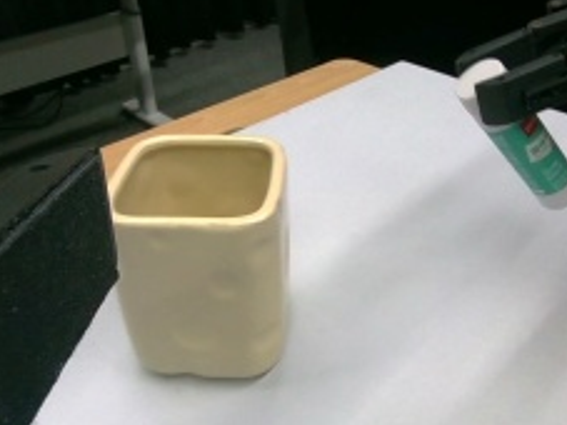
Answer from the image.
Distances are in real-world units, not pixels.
how far between pixel x=485, y=103 and pixel x=163, y=21
Say it as you would aloud.
Two hundred thirty-eight centimetres.

How far does pixel x=246, y=88 lie from the point of view of this shot? Say it as you would aloud.
Two hundred twenty-two centimetres.

Given 20 centimetres, is pixel x=81, y=246 nearer the camera than that? (yes/no)
Yes.

Determine whether pixel x=163, y=21 is positioned at a distance of less than 100 centimetres from the camera. (yes/no)
No.

